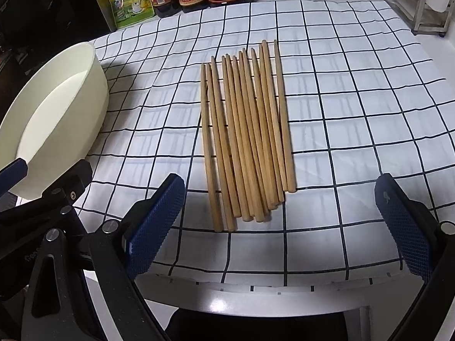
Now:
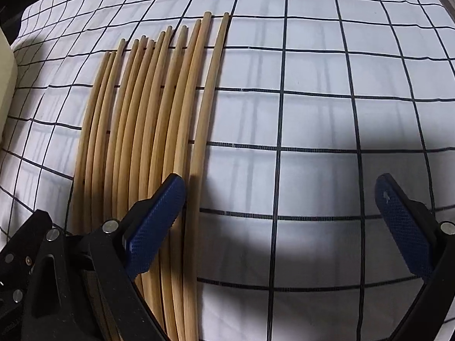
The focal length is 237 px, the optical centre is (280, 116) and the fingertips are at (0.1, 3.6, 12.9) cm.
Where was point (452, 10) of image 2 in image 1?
[407, 18]
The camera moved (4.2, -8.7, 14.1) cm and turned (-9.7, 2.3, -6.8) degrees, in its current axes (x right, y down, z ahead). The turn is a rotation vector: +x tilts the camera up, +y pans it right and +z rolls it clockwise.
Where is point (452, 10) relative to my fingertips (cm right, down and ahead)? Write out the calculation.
In image 1: (407, 18)
Lens distortion: too large to triangulate
Depth by eye ≈ 19.7 cm
Right of the camera ≈ 19.7 cm
Down from the camera ≈ -12.1 cm
Offset = (right, down, depth) - fingertips = (19.7, -12.1, 19.7) - (0.1, 3.6, 12.9) = (19.6, -15.7, 6.8) cm
If I closed now, would that point be between the fingertips? no
